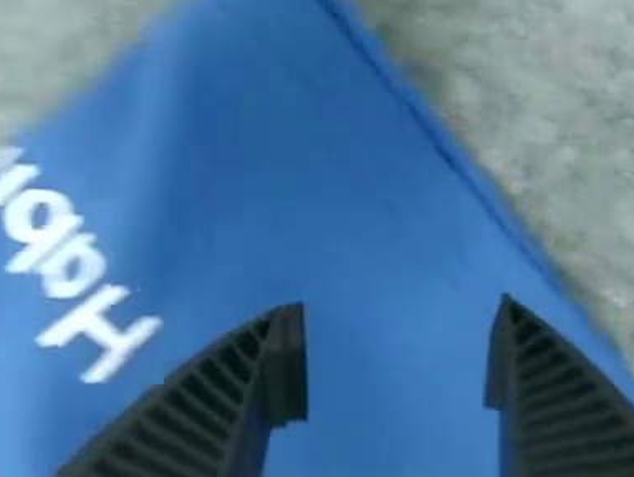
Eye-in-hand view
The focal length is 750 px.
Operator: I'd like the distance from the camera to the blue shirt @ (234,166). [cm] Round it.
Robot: The distance between the lens and the blue shirt @ (234,166) is 17 centimetres.
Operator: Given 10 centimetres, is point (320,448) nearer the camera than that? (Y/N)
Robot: N
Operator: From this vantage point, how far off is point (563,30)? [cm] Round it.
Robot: The camera is separated from point (563,30) by 18 centimetres.
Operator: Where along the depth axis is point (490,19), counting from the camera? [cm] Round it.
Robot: Measured from the camera, point (490,19) is 18 centimetres away.
